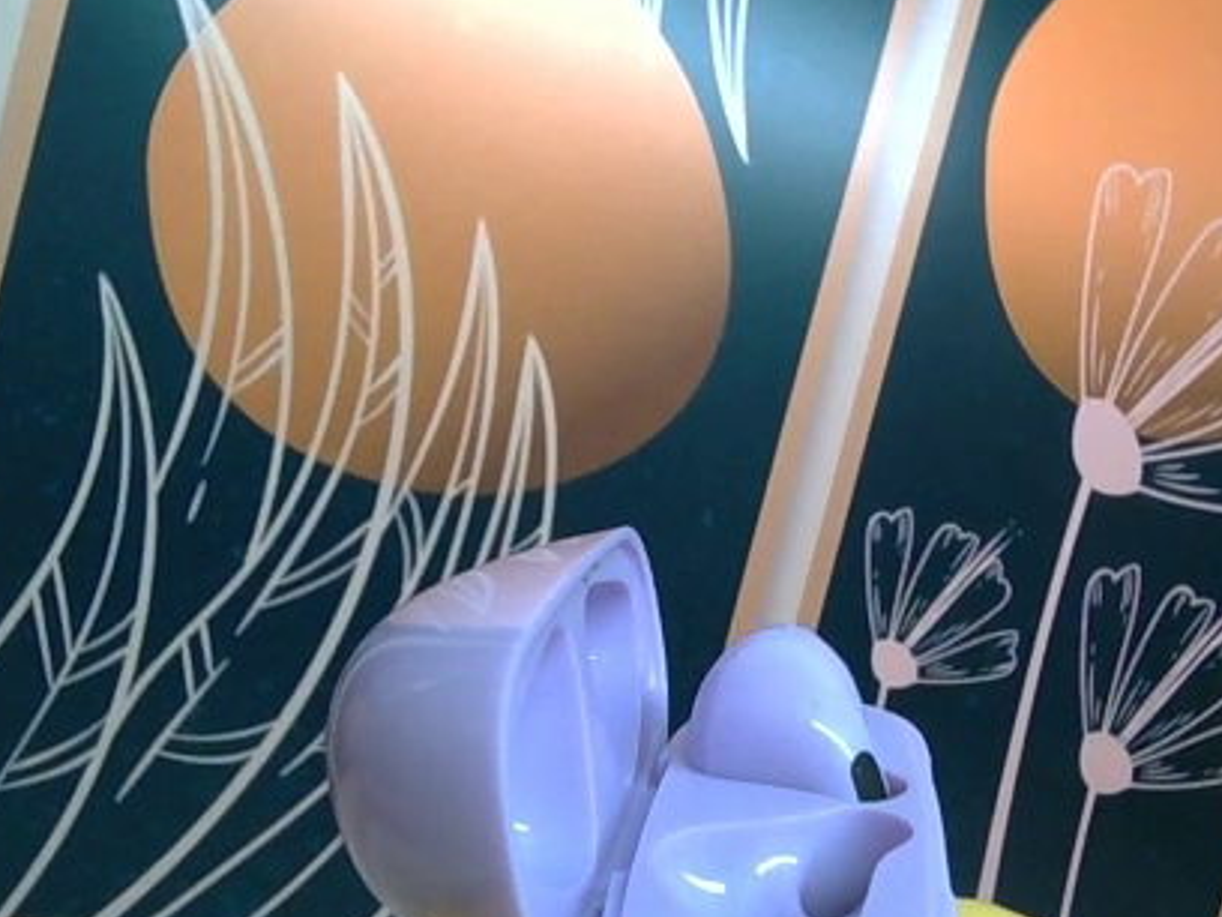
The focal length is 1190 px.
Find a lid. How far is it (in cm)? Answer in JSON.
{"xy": [495, 735], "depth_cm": 6.2}
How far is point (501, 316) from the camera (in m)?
0.486
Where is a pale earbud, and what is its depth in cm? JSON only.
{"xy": [777, 708], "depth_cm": 8.2}
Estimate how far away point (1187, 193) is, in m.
0.614
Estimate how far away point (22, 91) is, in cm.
41.1
